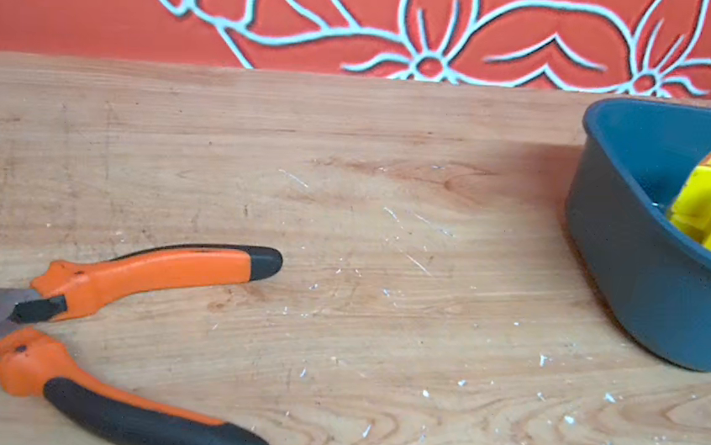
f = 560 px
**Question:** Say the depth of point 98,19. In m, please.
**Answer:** 0.451 m.

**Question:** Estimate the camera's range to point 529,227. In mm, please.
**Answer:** Maybe 349 mm.

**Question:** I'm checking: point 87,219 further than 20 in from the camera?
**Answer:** No

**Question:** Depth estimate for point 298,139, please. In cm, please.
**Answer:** It's roughly 39.2 cm from the lens.

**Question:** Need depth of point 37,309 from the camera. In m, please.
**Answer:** That's 0.225 m.

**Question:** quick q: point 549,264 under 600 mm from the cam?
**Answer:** Yes

